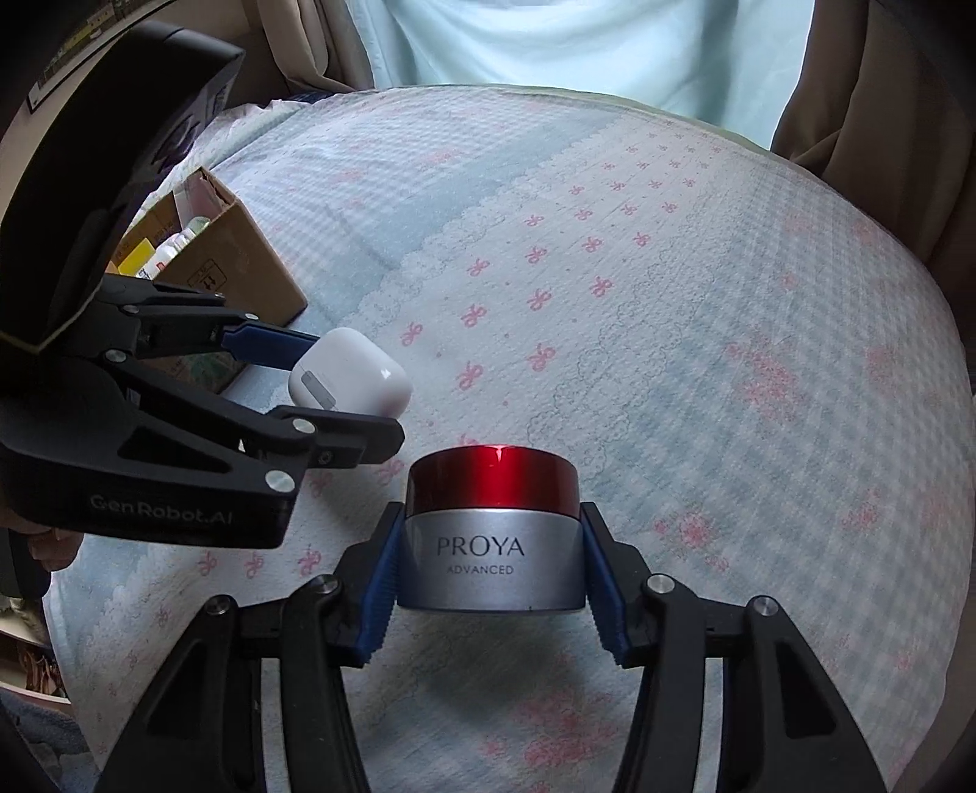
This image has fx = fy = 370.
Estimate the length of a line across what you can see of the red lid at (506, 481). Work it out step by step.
Actual size ≈ 4.7 cm
Opposite edges: (408, 481), (578, 481)
Size in the image = 578 − 408 = 170 px
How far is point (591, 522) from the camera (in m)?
0.101
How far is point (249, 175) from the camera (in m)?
0.461
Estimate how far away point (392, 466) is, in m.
0.171
